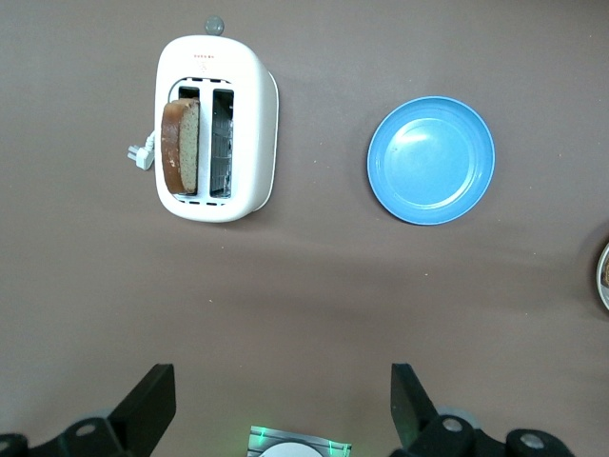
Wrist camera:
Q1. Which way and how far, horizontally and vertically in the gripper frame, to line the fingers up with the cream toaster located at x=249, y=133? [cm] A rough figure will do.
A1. 6 cm to the left, then 16 cm up

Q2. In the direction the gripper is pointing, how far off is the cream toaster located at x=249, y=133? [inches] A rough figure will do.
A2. approximately 11 in

